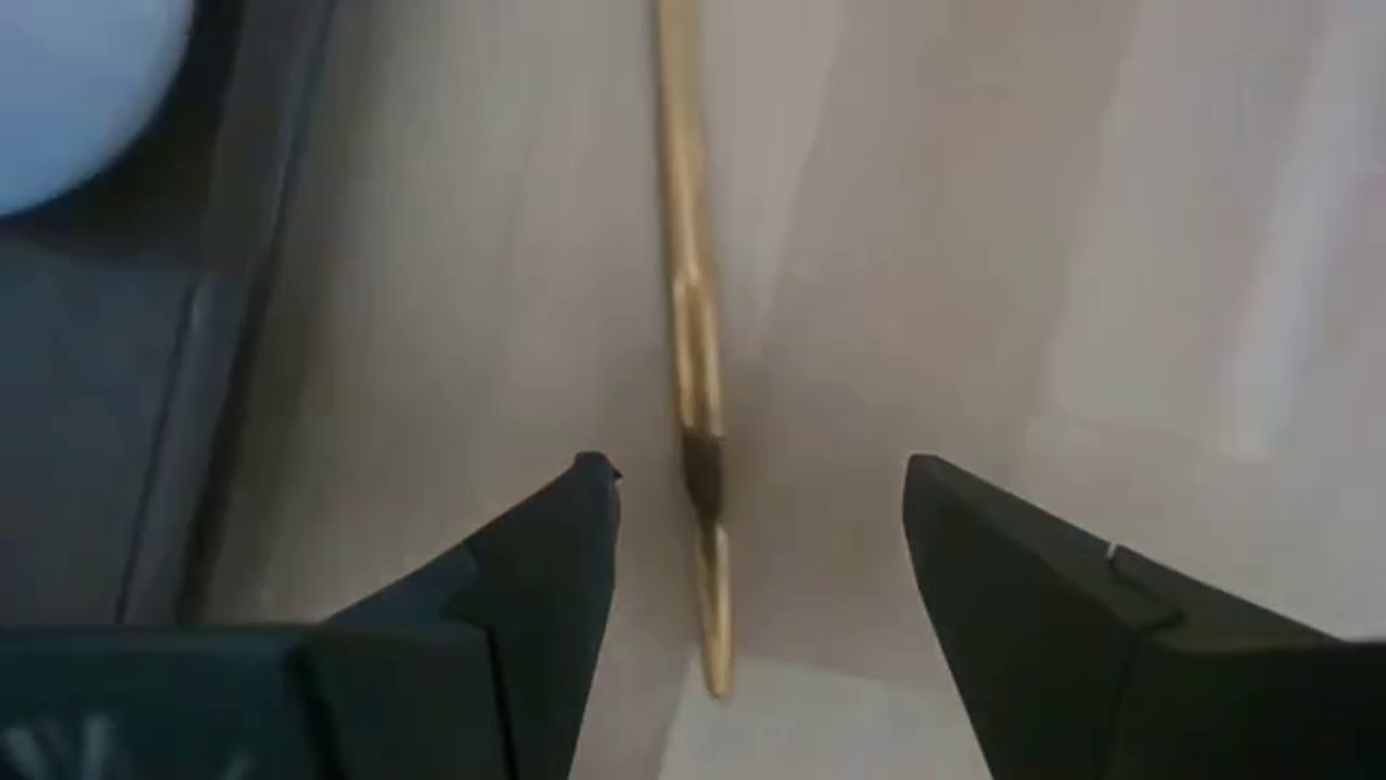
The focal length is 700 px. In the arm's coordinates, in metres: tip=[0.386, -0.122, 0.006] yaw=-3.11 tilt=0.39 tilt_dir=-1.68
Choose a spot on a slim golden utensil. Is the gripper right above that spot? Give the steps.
Slim golden utensil: at (689, 349)
Going straight down, the gripper lands at: (750, 499)
Error right in the picture ≈ -0.011 m
Error up in the picture ≈ 0.025 m
Picture right, in the arm's axes = (cos(yaw), sin(yaw)) = (cos(-3.11), sin(-3.11)) = (-1.000, -0.032)
Picture up, in the arm's axes = (-sin(yaw), cos(yaw)) = (0.032, -1.000)
Move = error right × picture right + error up × picture up = -0.011 × (-1.000, -0.032) + 0.025 × (0.032, -1.000) = (0.012, -0.025) m
Target = tip + move = (0.386, -0.122) + (0.012, -0.025) = (0.398, -0.147) m
Length of the move = √(0.012² + (-0.025)²) = 0.028 m
Lined up (within 0.02 m)? 0.028 ≥ 0.02, so no
